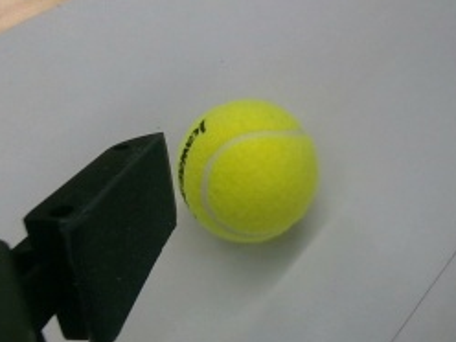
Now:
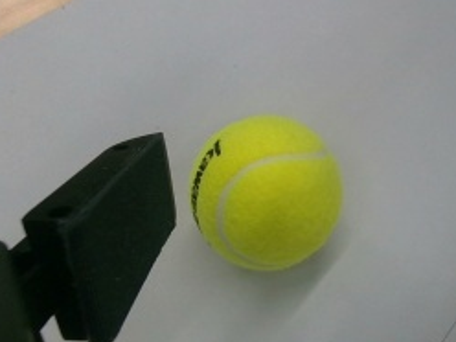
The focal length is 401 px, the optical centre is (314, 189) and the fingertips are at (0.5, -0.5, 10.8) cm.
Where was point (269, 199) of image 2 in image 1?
[249, 170]
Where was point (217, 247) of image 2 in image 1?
[202, 218]
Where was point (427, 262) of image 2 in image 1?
[402, 239]
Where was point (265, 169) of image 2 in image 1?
[246, 144]
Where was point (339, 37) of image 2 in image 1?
[321, 36]
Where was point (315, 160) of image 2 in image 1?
[292, 138]
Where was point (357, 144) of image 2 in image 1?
[336, 132]
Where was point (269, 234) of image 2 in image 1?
[249, 202]
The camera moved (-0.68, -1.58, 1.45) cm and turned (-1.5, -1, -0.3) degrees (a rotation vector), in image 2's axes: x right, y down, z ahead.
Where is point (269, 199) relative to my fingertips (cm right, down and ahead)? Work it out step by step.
In image 1: (249, 170)
Lens distortion: small
With the camera's turn undone = (249, 170) rotated by (1.5, 1, 0.3) degrees = (256, 159)
Shift in y = 159 - 199 = -40 px
Pixels from centre = 159 - 189 = -30 px
Depth = (focal length · move down - pixels from centre · move ahead) / shift = (401 · (-1.58) - (-30) · 1.45) / (-40) = (-633.58 - (-43.5)) / (-40) = -590.08 / (-40) = 14.8 cm
Right of the camera = (x - centre x) · depth / focal length = (269 - 314) · 14.8 / 401 = -1.7 cm
Down from the camera = (y - centre y) · depth / focal length = (199 - 189) · 14.8 / 401 = 0.4 cm
Offset = (right, down, depth) - fingertips = (-1.7, 0.4, 14.8) - (0.5, -0.5, 10.8) = (-2.2, 0.9, 4.0) cm
Between the fingers? no
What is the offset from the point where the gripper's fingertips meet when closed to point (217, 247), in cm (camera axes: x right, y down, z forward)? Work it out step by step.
In image 1: (202, 218)
Lens distortion: small
With the camera's turn undone = (202, 218) rotated by (1.5, 1, 0.3) degrees = (210, 207)
Shift in y = 207 - 247 = -40 px
Pixels from centre = 207 - 189 = 18 px
Depth = (focal length · move down - pixels from centre · move ahead) / shift = (401 · (-1.58) - 18 · 1.45) / (-40) = (-633.58 - 26.1) / (-40) = -659.68 / (-40) = 16.5 cm
Right of the camera = (x - centre x) · depth / focal length = (217 - 314) · 16.5 / 401 = -4.0 cm
Down from the camera = (y - centre y) · depth / focal length = (247 - 189) · 16.5 / 401 = 2.4 cm
Offset = (right, down, depth) - fingertips = (-4.0, 2.4, 16.5) - (0.5, -0.5, 10.8) = (-4.5, 2.9, 5.7) cm
Between the fingers? no
